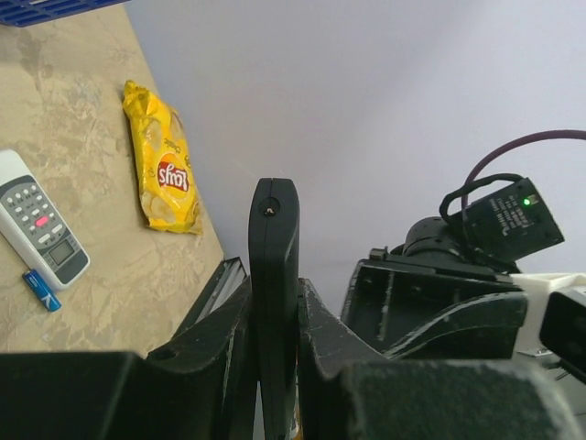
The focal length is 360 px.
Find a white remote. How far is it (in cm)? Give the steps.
Pixel: (35, 229)
Edges: (5, 238), (53, 205)
Size in pixels = √((53 − 5)² + (238 − 205)²) = 58 px
Physical size ≈ 5.1 cm
Depth = focal length × physical size / size in pixels = 360 × 5.1 / 58 = 31.7 cm
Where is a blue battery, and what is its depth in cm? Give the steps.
Pixel: (35, 281)
Edges: (27, 272), (56, 309)
Size in pixels = √((56 − 27)² + (309 − 272)²) = 47 px
Physical size ≈ 4.3 cm
Depth = focal length × physical size / size in pixels = 360 × 4.3 / 47 = 32.9 cm
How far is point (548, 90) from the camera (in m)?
0.660
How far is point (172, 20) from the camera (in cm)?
67.0
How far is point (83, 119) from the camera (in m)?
0.447
